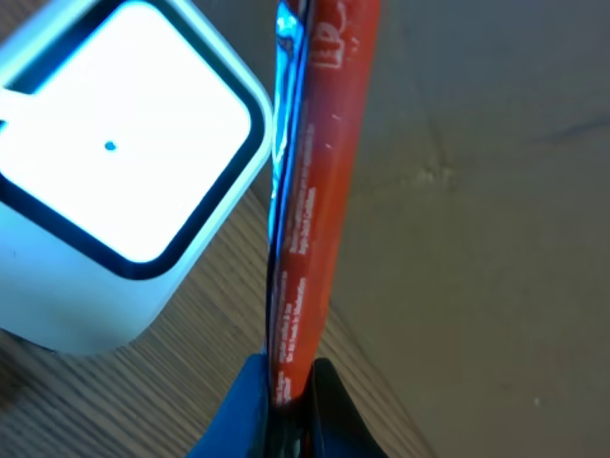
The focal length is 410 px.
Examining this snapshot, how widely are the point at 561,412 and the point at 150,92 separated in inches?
12.32

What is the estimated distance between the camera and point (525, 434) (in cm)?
30.7

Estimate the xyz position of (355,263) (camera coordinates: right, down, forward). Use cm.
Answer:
(3.4, 2.4, 28.3)

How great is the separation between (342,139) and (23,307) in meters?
0.126

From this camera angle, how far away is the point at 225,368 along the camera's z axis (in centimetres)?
22.8

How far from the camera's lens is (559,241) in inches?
8.24

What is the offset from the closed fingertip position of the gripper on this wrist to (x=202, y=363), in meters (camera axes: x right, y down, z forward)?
(-0.052, 0.037, 0.123)

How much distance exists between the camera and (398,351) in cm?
31.7

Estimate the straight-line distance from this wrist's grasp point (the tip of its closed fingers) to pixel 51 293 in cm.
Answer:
8.4

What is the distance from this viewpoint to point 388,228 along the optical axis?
253 millimetres

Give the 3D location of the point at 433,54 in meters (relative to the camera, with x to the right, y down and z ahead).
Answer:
(0.058, -0.079, 0.186)

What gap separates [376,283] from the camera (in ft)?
0.933

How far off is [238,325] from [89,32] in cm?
16.6

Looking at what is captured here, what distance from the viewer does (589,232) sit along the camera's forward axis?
0.200 meters

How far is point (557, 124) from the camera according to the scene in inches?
7.06

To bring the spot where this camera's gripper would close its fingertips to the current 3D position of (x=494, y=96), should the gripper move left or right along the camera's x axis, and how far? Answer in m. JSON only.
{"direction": "right", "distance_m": 0.087}

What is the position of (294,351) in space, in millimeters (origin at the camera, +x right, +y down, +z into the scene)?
(-2, 21, 72)

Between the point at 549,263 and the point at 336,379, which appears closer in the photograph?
the point at 336,379

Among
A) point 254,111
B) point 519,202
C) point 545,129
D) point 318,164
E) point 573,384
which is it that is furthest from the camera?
point 573,384

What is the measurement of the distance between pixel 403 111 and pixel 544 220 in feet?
0.291

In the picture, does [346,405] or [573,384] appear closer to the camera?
[346,405]

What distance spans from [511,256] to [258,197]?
15.4 cm

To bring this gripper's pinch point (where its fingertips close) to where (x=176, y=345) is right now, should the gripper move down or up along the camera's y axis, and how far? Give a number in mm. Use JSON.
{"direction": "down", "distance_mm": 25}

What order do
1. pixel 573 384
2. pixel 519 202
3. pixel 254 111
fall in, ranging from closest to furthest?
pixel 254 111 → pixel 519 202 → pixel 573 384

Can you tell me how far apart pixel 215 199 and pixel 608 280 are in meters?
0.198

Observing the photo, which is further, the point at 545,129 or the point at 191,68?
the point at 545,129

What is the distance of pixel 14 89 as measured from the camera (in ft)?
0.371
